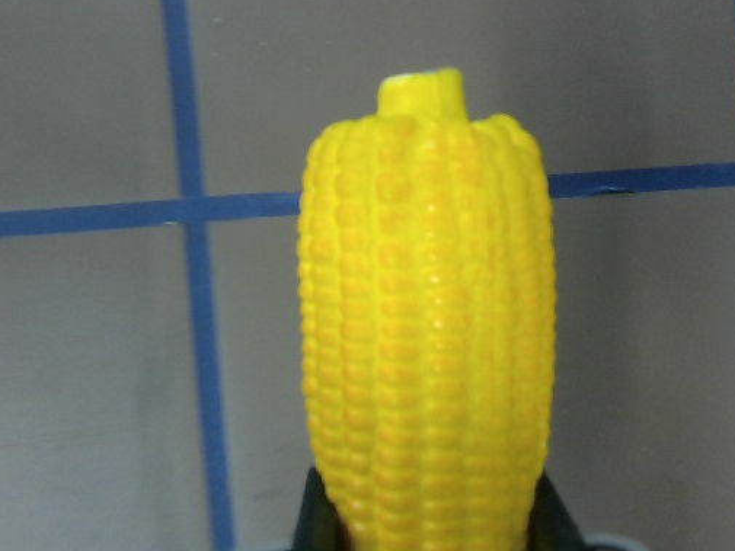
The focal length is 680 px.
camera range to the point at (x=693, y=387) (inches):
11.0
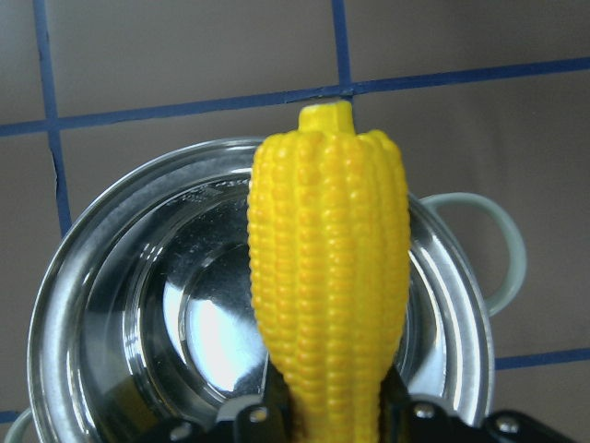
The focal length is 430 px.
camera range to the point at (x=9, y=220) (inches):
13.3
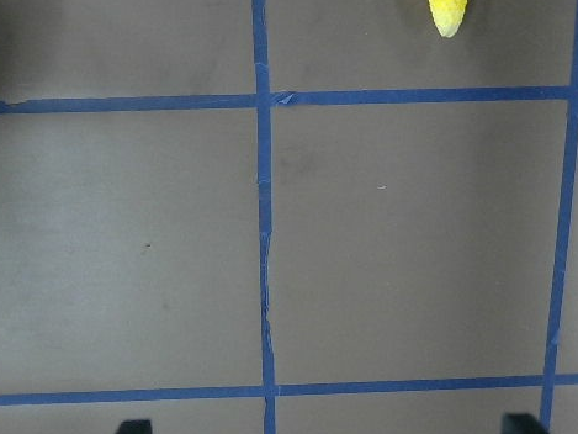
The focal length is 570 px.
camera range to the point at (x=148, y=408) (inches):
19.1
